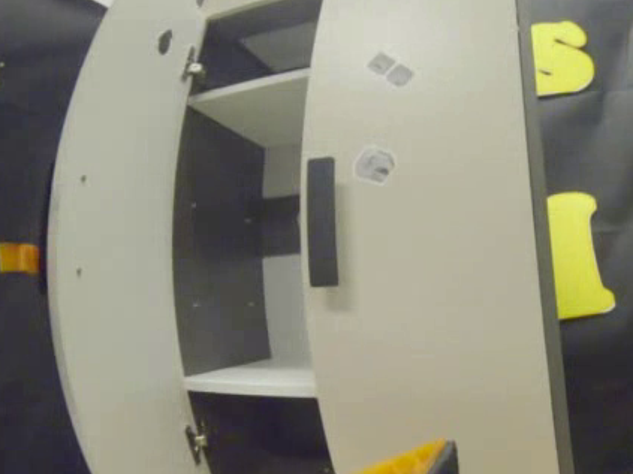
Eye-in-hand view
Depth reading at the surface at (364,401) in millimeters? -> The depth is 486 mm.
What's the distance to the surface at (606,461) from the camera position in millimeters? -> That's 816 mm.
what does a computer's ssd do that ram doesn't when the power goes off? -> keeps its data
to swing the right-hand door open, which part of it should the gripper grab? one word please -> handle
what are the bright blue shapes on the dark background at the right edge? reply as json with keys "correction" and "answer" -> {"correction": "the shapes are yellow, not blue", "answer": "flat cutouts that look like letters"}
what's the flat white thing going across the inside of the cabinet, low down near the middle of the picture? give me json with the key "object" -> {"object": "shelf"}
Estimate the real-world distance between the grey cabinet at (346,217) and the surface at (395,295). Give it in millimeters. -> roughly 107 mm
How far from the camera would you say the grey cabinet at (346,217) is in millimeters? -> About 516 mm.
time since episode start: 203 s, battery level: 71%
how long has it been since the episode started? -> it's been 203 s since the episode started.
